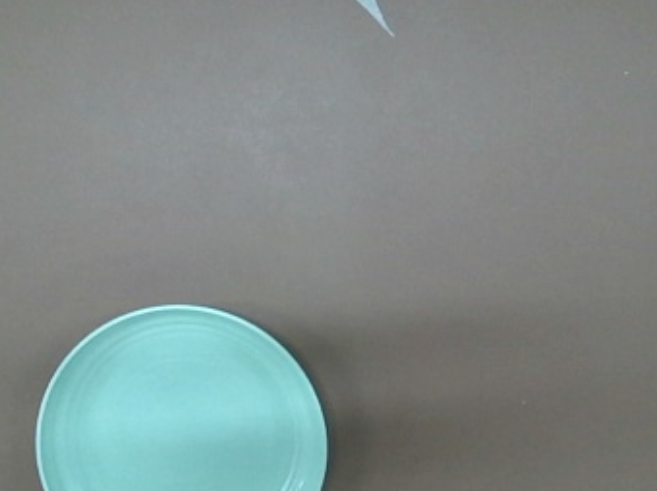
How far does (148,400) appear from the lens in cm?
51.3

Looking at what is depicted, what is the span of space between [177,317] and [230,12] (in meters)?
0.210

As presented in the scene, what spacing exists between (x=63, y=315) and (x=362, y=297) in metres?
0.210

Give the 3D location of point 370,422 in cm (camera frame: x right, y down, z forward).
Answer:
(2.9, 12.5, 52.9)

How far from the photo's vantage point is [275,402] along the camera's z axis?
1.697ft

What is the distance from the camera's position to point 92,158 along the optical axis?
51.4cm

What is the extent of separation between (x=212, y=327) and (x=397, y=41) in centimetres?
23.1

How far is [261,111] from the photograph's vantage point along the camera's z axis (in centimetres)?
52.0

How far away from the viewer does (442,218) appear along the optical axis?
529mm

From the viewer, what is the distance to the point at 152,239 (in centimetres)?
51.8

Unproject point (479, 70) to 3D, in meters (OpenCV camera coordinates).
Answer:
(0.101, -0.118, 0.528)

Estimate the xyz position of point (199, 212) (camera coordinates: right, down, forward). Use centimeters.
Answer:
(-9.0, -2.2, 52.0)

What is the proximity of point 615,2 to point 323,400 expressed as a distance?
1.107 ft

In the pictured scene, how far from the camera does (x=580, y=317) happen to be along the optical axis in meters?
0.536

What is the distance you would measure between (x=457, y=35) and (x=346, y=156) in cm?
11.0

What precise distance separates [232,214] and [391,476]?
217 millimetres

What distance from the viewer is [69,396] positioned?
501 millimetres

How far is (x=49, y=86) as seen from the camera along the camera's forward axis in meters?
0.511
